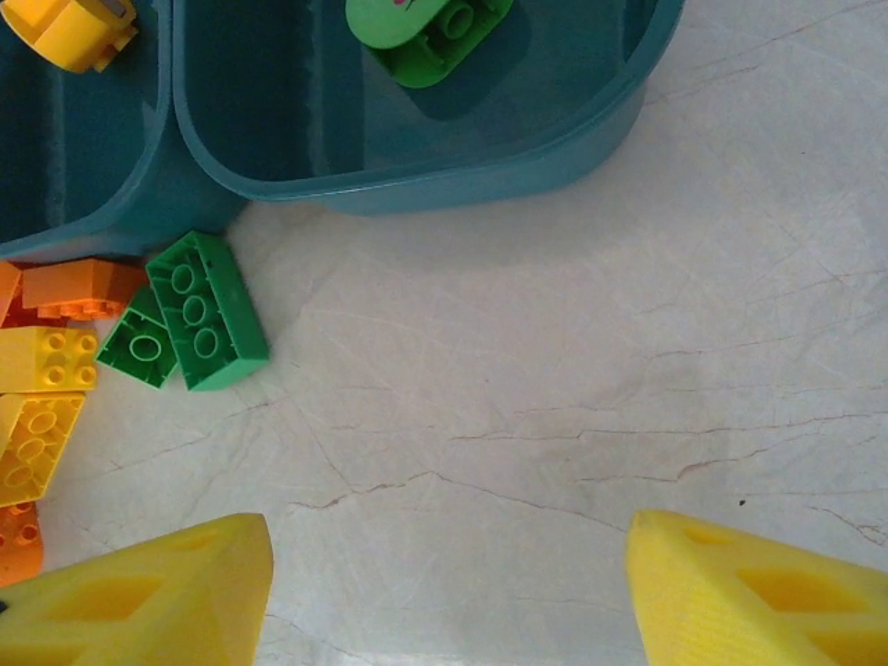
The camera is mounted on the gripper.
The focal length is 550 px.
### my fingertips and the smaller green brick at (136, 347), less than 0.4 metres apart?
yes

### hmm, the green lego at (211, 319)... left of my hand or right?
left

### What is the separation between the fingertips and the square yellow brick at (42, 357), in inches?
roughly 10.0 inches

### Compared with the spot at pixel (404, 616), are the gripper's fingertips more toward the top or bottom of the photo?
top

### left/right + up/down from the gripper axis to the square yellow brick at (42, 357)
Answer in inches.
7.5 inches left, 2.0 inches down

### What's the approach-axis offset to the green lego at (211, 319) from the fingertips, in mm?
roughly 144 millimetres

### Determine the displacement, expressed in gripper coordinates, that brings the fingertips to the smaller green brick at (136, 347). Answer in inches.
5.5 inches left, 1.7 inches down, 6.0 inches forward

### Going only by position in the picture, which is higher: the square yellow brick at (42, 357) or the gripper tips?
the square yellow brick at (42, 357)

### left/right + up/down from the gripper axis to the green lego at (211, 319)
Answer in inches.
3.9 inches left, 1.0 inches down

